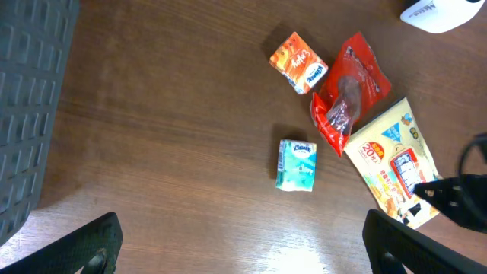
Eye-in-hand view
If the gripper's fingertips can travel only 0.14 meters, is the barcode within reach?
No.
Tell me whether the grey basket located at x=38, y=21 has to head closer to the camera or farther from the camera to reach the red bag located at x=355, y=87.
Farther.
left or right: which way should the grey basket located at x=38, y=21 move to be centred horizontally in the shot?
Right.
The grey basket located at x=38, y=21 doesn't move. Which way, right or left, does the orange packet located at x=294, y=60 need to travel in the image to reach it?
Left.
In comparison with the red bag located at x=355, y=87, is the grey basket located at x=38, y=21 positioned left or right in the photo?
Left.
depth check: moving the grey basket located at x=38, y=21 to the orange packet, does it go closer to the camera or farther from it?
Farther.
